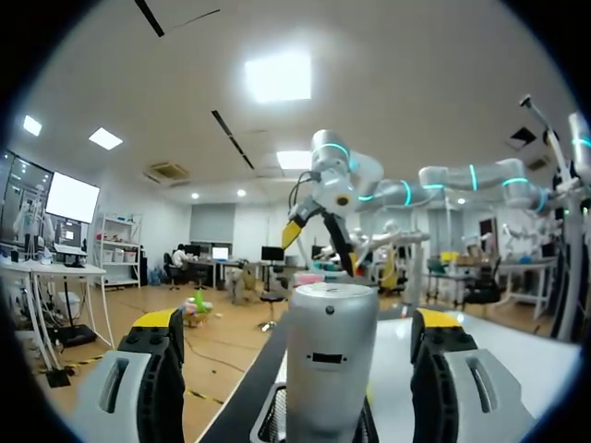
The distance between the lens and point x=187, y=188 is 418 centimeters.
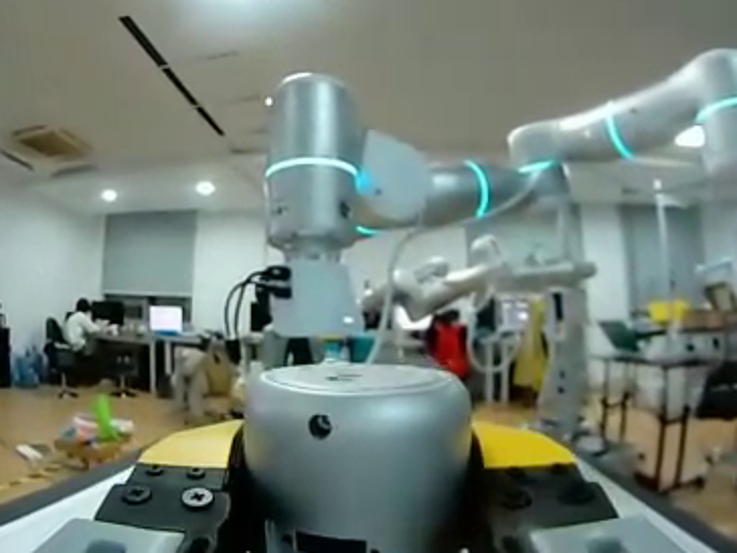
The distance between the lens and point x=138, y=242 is 495 centimeters.
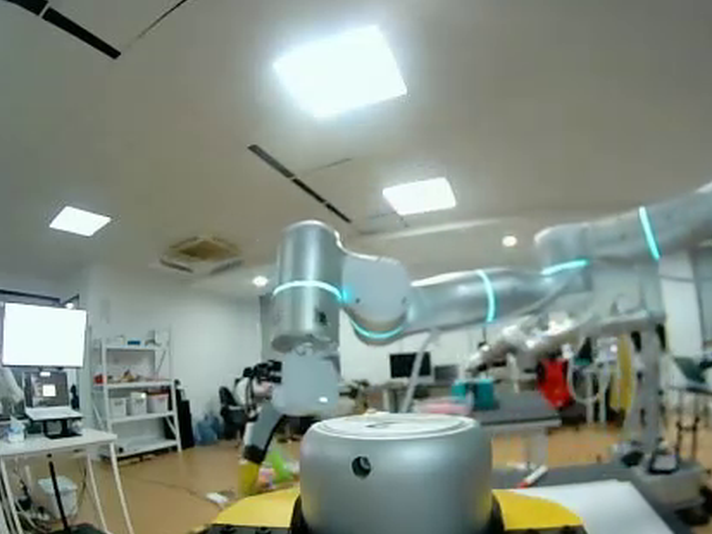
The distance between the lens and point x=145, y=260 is 445 centimeters.
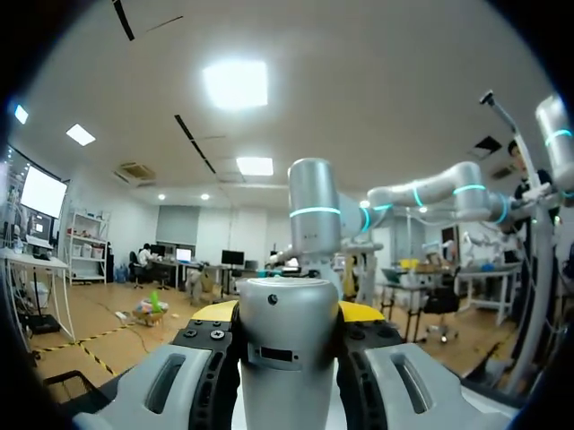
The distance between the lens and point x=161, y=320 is 195 centimeters.
